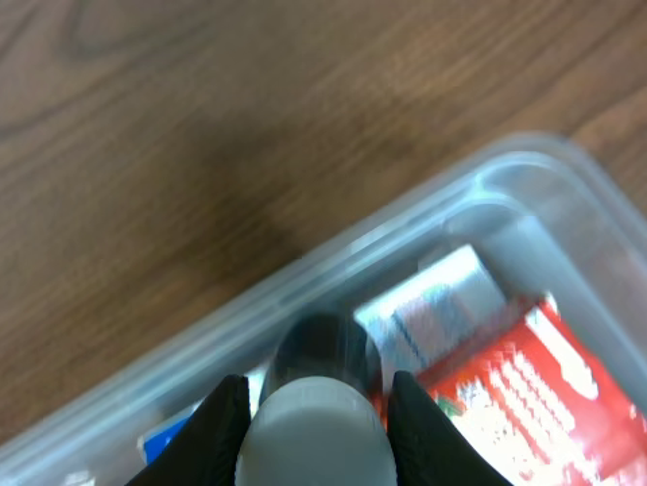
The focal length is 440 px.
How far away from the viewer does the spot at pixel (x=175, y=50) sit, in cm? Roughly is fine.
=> I'd estimate 25 cm.
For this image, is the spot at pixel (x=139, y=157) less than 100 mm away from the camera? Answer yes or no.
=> no
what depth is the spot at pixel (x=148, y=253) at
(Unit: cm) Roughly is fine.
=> Estimated at 23 cm.
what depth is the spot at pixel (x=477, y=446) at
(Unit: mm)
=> 140 mm or so.
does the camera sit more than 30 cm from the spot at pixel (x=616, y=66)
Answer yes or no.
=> no
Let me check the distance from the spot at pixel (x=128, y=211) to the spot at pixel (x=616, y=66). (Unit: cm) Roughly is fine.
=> roughly 27 cm
